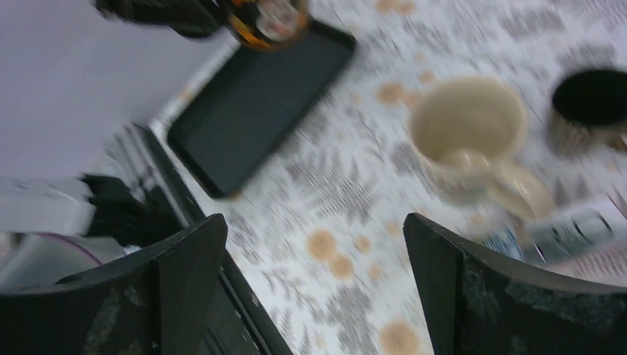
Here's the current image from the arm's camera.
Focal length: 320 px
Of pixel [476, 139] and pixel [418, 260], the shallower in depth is pixel [418, 260].
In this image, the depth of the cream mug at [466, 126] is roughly 13 inches.
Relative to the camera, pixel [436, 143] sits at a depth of 13 inches.
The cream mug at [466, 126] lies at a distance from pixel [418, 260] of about 10 inches.
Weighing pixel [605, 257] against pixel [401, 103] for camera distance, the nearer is pixel [605, 257].
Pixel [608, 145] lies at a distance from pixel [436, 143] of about 7 inches.
